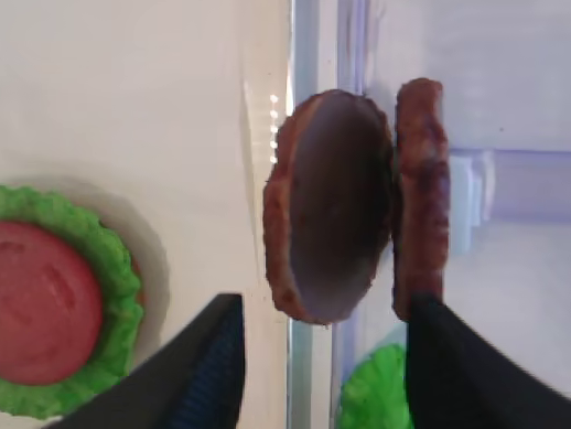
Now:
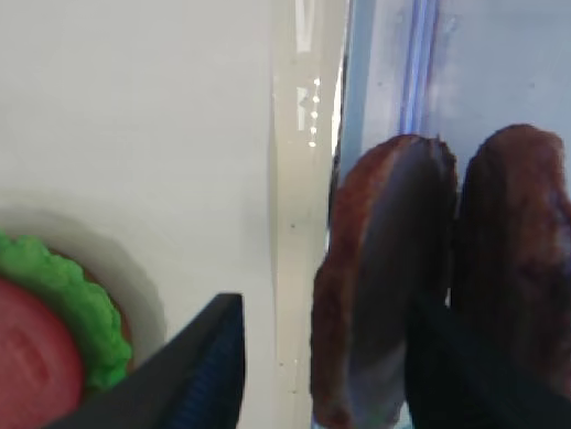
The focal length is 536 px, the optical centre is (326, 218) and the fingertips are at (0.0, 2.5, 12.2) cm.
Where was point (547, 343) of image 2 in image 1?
[420, 220]
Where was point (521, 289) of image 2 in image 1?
[403, 184]
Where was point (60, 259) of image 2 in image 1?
[80, 210]
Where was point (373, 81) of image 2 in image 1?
[322, 59]
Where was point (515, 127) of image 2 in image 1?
[414, 80]
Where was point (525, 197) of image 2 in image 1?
[407, 123]
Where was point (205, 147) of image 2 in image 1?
[191, 117]
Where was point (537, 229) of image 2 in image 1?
[412, 142]
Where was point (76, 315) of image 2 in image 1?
[95, 256]
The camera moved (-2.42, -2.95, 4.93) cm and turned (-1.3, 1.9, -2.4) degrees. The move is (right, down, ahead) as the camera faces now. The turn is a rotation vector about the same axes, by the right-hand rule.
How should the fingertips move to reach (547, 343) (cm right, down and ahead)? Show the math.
Match in image 1: (420, 220)
Lens distortion: small
Without the rotation = (420, 220) rotated by (1.3, -1.9, 2.4) degrees = (402, 211)
Shift in x = 402 − 547 = -145 px
Pixels from centre = 402 − 326 = 76 px
Depth = (focal length × move right − pixels from centre × move ahead) ÷ shift = (536 × (-2.42) − 76 × 4.93) ÷ (-145) = (-1297.12 − 374.68) ÷ (-145) = -1671.8 ÷ (-145) = 11.5 cm
Right of the camera = (x − centre x) × depth ÷ focal length = (547 − 326) × 11.5 ÷ 536 = 4.7 cm
Down from the camera = (y − centre y) × depth ÷ focal length = (343 − 218) × 11.5 ÷ 536 = 2.7 cm
Offset = (right, down, depth) − fingertips = (4.7, 2.7, 11.5) − (0.0, 2.5, 12.2) = (4.7, 0.2, -0.7) cm
Between the fingers? maybe
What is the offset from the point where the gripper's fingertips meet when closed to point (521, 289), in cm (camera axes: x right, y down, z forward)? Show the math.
Match in image 1: (403, 184)
Lens distortion: small
Without the rotation = (403, 184) rotated by (1.3, -1.9, 2.4) degrees = (387, 175)
Shift in x = 387 − 521 = -134 px
Pixels from centre = 387 − 326 = 61 px
Depth = (focal length × move right − pixels from centre × move ahead) ÷ shift = (536 × (-2.42) − 61 × 4.93) ÷ (-134) = (-1297.12 − 300.73) ÷ (-134) = -1597.85 ÷ (-134) = 11.9 cm
Right of the camera = (x − centre x) × depth ÷ focal length = (521 − 326) × 11.9 ÷ 536 = 4.3 cm
Down from the camera = (y − centre y) × depth ÷ focal length = (289 − 218) × 11.9 ÷ 536 = 1.6 cm
Offset = (right, down, depth) − fingertips = (4.3, 1.6, 11.9) − (0.0, 2.5, 12.2) = (4.3, -0.9, -0.3) cm
Between the fingers? maybe
